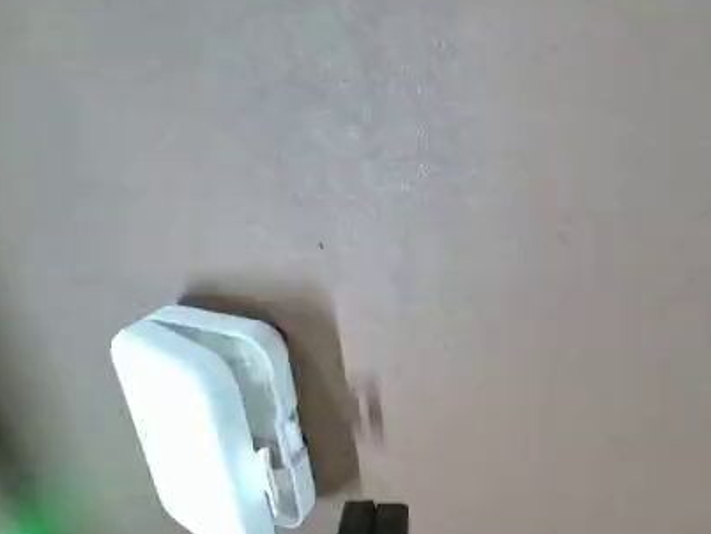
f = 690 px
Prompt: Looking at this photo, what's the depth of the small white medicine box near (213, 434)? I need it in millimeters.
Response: The range from the camera to the small white medicine box near (213, 434) is 277mm.

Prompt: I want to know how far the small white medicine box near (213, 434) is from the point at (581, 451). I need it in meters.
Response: The 3D distance between the small white medicine box near (213, 434) and the point at (581, 451) comes to 0.144m.

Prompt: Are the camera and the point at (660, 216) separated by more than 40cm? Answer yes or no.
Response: no

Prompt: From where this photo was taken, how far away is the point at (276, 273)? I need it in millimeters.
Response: The z-distance from the camera to the point at (276, 273) is 288mm.

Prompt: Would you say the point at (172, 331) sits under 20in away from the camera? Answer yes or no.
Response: yes

